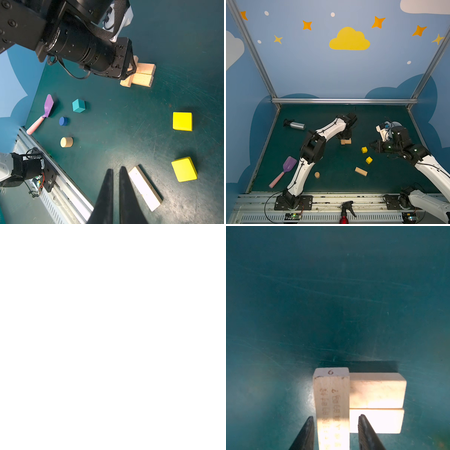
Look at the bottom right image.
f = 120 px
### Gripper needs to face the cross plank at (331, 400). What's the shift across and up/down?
left: 0.1 in / up: 0.7 in

